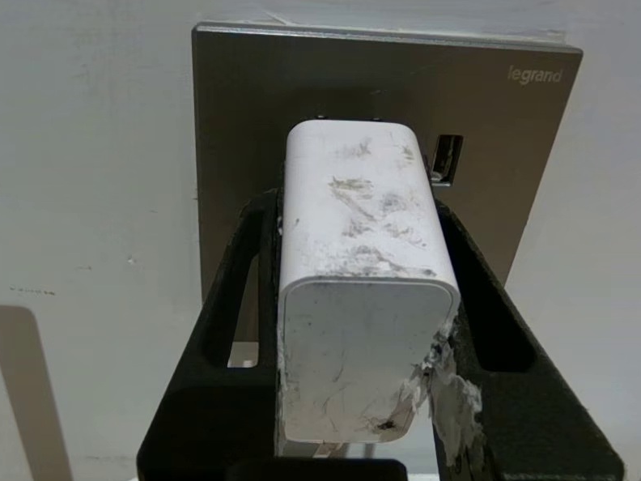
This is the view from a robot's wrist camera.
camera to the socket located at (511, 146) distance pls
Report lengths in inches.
~5.3 inches
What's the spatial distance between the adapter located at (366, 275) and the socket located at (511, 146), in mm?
~67 millimetres
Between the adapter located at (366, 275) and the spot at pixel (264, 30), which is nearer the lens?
The adapter located at (366, 275)
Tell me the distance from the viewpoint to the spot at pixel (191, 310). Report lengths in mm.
~168 millimetres
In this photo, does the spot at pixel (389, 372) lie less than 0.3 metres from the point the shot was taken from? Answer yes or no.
Yes
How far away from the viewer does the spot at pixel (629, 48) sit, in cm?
~13.3 centimetres
